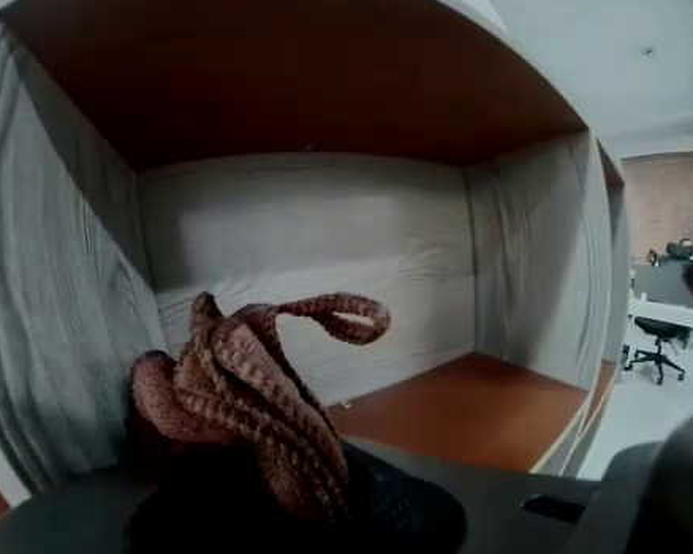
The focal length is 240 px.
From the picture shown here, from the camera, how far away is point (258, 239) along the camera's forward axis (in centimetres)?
16.6

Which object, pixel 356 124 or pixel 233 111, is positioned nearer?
pixel 233 111

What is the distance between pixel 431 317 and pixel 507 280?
8.7cm

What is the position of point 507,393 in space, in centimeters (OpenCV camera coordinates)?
(14.6, 9.5, 18.2)

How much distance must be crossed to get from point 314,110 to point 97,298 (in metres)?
0.15

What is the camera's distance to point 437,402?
7.16 inches

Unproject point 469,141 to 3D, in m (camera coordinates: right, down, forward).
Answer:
(0.105, -0.114, 0.189)

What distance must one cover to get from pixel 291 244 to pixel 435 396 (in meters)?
0.17

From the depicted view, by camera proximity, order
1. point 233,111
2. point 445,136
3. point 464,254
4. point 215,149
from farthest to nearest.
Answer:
point 464,254
point 445,136
point 215,149
point 233,111

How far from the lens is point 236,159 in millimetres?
156

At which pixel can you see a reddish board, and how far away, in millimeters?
(470, 409), 169 millimeters

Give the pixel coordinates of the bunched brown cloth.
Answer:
[255,385]

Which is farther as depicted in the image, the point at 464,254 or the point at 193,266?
the point at 464,254

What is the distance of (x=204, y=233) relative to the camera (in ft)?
0.49

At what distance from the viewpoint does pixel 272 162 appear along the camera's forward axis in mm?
168

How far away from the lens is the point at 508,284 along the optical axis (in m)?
0.23

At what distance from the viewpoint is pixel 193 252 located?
145 mm

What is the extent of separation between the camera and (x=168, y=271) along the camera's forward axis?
13.6cm

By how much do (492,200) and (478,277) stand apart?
0.08 metres
